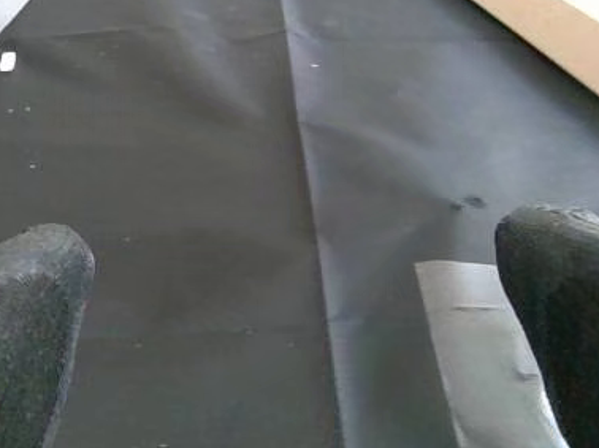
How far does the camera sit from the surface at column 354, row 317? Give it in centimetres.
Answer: 22.7cm
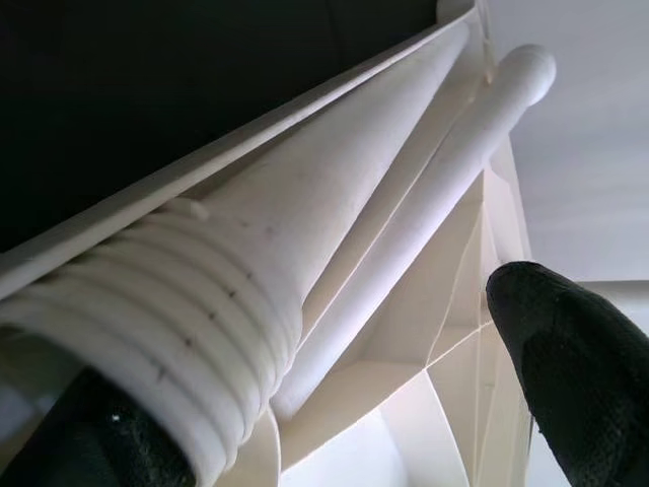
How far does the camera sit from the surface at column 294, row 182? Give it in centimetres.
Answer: 9.2cm
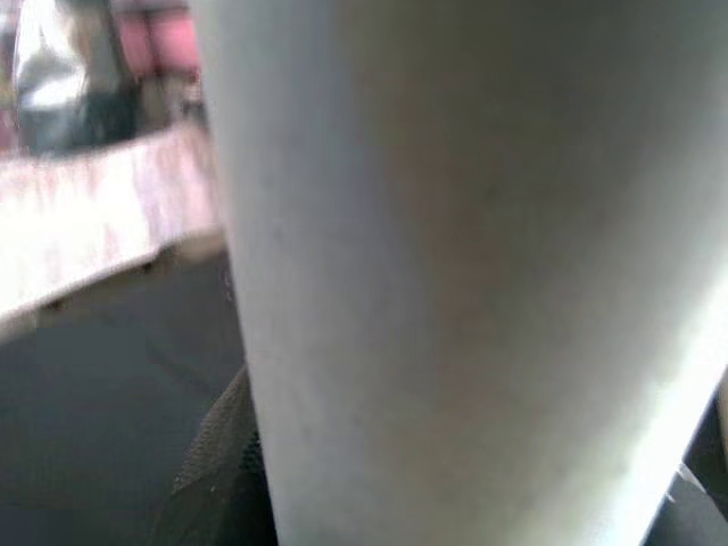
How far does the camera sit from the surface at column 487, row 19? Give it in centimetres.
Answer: 3.6cm
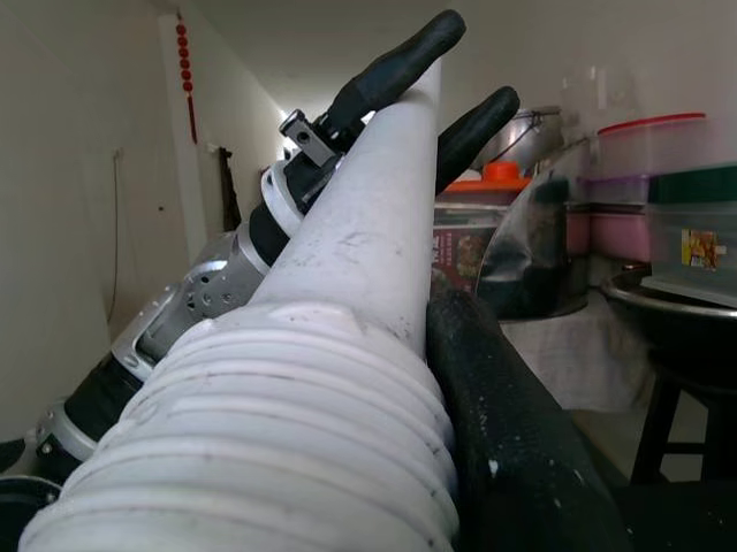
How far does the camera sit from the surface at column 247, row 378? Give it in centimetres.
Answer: 6.9cm
